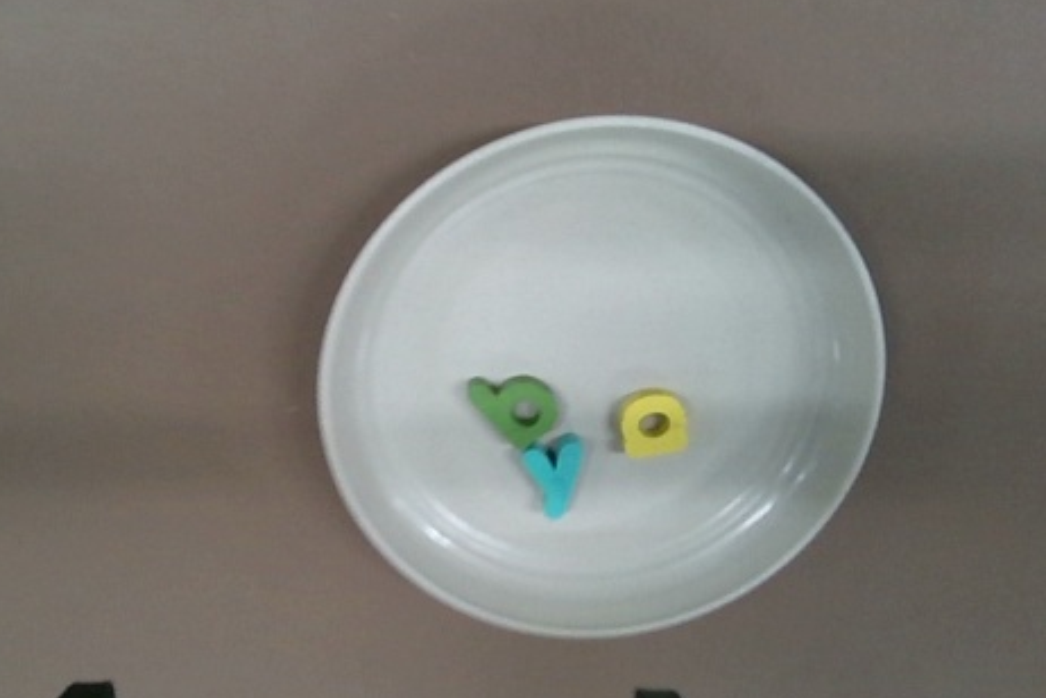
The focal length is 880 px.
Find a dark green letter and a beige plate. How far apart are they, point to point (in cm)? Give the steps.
Dark green letter: at (515, 406), depth ≈ 33.3 cm
Beige plate: at (616, 207), depth ≈ 30.3 cm
Difference across the image ≈ 7.7 cm
Depth difference = 33.3 − 30.3 = 3.0 cm
Straight-line distance = √(difference across the image² + depth difference²) = √(7.7² + 3.0²) = 8.3 cm
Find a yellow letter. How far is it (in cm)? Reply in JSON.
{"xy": [650, 424], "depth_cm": 33.7}
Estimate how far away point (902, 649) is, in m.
0.38
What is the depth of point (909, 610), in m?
0.37
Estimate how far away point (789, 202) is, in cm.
28.8
